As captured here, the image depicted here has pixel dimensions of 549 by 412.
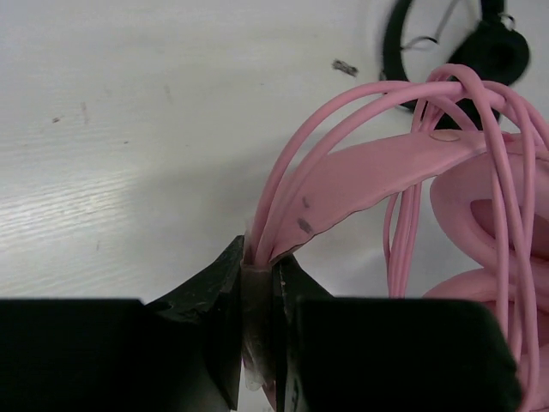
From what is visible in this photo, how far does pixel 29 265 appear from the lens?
0.242m

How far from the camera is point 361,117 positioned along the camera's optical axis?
127 mm

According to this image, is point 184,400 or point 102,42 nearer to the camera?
point 184,400

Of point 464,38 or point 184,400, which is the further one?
point 464,38

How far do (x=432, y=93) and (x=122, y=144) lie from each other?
22.3 centimetres

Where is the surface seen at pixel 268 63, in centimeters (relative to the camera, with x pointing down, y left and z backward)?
(-13.2, 0.6, -30.4)

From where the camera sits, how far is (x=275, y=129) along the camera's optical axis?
0.308 meters

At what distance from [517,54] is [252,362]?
0.419 metres

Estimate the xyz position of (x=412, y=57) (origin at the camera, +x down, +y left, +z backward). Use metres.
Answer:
(-0.164, -0.149, -0.363)

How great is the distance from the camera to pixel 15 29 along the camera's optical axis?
0.772 ft

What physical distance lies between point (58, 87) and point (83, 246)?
12.0cm

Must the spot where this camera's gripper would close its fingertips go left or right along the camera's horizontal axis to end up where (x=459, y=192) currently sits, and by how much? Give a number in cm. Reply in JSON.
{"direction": "right", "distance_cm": 9.2}

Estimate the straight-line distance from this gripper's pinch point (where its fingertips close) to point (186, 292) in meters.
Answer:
0.064

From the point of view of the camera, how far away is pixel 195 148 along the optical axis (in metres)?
0.282

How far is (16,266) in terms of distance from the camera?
239mm

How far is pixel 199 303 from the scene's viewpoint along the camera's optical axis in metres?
0.079

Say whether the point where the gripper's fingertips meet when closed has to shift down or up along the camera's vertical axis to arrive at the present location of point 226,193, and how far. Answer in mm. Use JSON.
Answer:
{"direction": "up", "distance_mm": 30}

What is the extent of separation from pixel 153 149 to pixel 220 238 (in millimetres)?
91

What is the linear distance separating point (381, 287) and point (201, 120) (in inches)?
9.65

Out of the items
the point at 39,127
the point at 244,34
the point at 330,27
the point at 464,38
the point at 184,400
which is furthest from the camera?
the point at 464,38

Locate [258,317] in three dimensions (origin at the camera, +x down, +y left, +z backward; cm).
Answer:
(3.6, 0.5, -11.3)

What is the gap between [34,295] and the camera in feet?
0.800

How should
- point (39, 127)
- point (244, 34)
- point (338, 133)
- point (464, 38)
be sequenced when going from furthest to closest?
point (464, 38), point (244, 34), point (39, 127), point (338, 133)

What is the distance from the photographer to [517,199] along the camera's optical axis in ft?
0.459

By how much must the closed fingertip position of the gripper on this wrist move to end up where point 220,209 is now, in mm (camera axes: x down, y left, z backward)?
(-17, 40, -142)

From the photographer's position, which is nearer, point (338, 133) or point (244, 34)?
point (338, 133)

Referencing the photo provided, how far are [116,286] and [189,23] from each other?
222 mm
